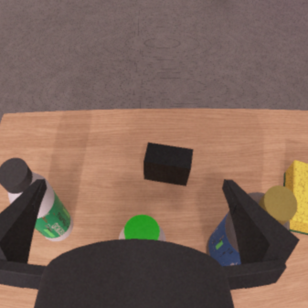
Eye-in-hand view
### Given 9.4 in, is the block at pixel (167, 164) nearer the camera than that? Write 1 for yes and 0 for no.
0

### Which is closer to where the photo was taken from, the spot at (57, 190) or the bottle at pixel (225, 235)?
bottle at pixel (225, 235)

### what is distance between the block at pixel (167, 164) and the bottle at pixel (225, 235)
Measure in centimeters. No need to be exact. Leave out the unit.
12

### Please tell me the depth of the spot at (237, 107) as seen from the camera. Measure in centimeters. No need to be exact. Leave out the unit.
151

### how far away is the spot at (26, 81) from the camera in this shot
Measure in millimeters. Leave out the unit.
1614

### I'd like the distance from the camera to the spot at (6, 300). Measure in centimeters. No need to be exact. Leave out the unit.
27

